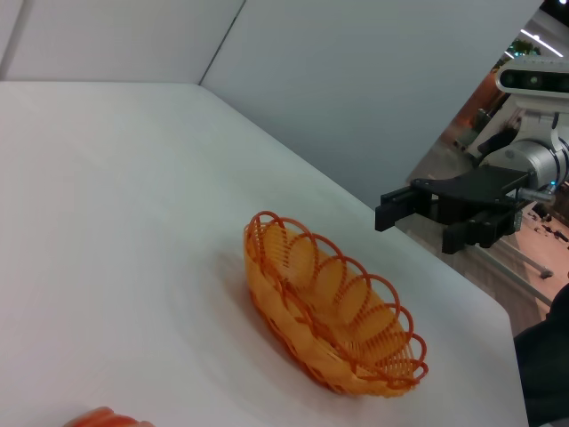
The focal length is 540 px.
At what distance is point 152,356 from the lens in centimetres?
31.9

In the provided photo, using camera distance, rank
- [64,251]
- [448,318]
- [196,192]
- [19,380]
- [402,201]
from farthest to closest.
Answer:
[448,318] > [196,192] > [402,201] > [64,251] > [19,380]

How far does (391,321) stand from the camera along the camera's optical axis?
17.06 inches

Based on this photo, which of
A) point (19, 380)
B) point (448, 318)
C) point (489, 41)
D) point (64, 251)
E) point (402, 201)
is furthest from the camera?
point (489, 41)

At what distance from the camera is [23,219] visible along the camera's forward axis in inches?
14.01

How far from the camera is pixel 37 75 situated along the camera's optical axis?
53.6 centimetres

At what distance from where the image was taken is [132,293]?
356 millimetres

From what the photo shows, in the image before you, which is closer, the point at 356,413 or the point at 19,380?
the point at 19,380

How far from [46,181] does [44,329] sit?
151mm

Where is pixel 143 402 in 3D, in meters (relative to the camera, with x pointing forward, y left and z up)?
(0.288, 0.071, -0.098)

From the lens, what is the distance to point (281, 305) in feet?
1.232

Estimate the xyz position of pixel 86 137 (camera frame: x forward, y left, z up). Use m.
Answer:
(0.501, 0.176, 0.072)

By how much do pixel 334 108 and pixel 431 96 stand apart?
0.482 ft

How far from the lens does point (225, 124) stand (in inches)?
30.26

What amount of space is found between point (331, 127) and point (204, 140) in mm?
274

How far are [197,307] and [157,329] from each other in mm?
47

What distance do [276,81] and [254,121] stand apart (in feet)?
0.242

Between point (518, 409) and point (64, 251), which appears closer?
point (64, 251)

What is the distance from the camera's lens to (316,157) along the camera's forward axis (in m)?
0.892

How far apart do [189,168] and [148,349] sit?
0.282 metres

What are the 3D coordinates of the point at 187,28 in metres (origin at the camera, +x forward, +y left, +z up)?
(0.725, 0.122, 0.250)

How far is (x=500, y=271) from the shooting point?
340.4cm

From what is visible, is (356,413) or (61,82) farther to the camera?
(61,82)
